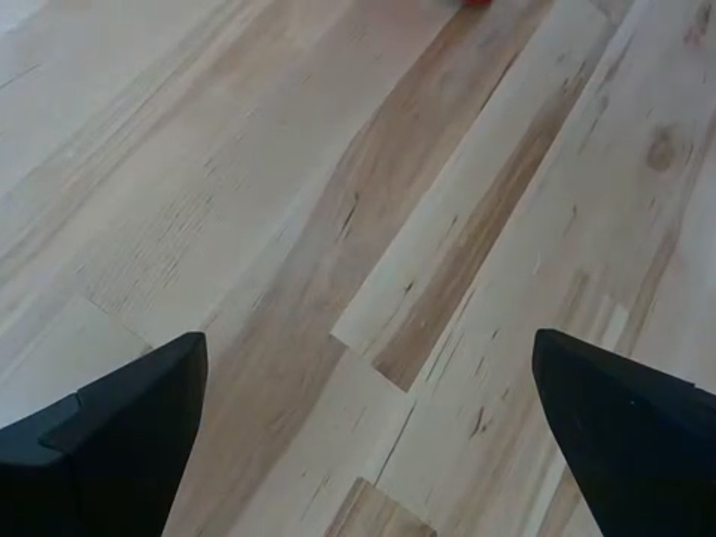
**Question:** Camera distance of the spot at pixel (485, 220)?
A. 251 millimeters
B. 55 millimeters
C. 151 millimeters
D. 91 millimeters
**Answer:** A

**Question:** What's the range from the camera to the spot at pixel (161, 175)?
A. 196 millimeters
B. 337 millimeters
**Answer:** A

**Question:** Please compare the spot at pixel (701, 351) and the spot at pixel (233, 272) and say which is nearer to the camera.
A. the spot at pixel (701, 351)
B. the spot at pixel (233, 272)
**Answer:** B

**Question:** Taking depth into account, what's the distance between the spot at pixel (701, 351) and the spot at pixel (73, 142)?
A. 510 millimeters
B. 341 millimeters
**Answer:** B

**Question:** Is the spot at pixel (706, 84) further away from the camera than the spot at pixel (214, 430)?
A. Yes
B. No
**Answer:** A

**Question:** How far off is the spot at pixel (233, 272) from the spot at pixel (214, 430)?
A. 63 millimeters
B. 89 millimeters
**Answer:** A

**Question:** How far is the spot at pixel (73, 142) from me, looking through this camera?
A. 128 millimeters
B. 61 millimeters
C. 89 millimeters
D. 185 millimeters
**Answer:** D

